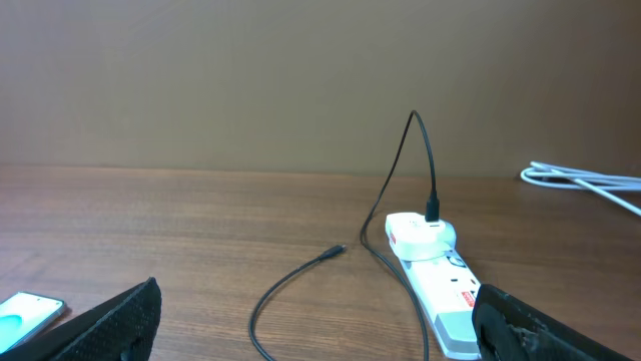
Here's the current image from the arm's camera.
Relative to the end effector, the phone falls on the left.
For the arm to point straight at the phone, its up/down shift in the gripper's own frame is 7.4in down.
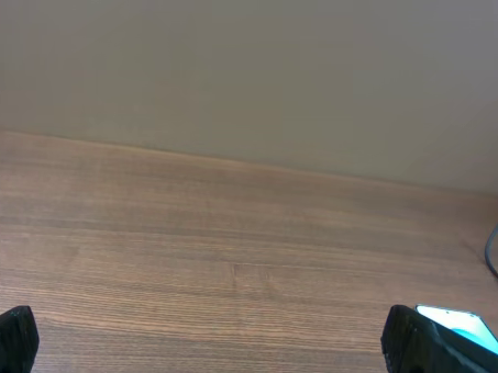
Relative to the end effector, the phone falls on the right.
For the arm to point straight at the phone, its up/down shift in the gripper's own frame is 7.8in down.
